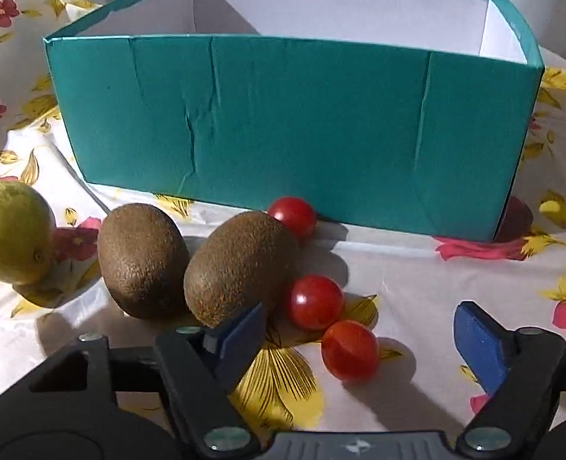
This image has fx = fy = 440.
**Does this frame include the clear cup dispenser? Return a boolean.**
False

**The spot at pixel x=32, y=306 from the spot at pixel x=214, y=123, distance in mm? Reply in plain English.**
Taking depth into account, the spot at pixel x=32, y=306 and the spot at pixel x=214, y=123 are 148mm apart.

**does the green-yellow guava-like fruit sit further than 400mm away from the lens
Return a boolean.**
False

